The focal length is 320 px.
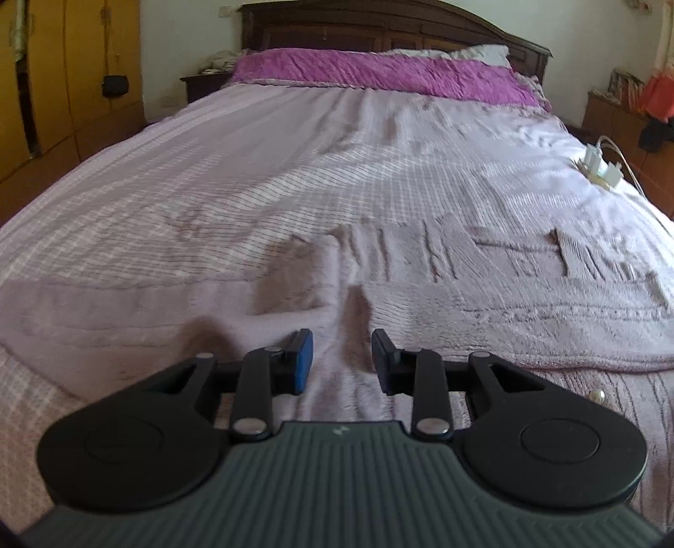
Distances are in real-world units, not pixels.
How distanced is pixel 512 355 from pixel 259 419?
0.205 meters

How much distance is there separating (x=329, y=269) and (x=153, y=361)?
0.147m

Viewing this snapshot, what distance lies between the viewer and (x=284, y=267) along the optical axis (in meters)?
0.251

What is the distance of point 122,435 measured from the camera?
0.047m

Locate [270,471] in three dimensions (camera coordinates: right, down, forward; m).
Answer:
(-0.013, 0.040, 0.048)

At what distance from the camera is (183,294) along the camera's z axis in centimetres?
22.8

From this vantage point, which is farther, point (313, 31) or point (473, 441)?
point (313, 31)

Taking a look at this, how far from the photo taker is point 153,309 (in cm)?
21.3

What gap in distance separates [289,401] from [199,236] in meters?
0.209

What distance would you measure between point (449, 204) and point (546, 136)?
1.020 metres

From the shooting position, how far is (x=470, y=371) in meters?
0.088

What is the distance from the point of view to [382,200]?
0.391 m

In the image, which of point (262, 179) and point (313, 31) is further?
point (313, 31)

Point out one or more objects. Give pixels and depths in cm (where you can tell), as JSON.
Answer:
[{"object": "sweater", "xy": [484, 304], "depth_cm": 24.7}, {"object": "charger", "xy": [597, 168], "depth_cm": 67.4}, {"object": "small white bead", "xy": [597, 396]}]

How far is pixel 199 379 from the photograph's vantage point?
7.6 centimetres

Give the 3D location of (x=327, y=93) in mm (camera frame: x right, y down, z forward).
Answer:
(-59, -664, 1137)

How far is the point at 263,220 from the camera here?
32.5cm

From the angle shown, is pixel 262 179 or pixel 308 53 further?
pixel 308 53
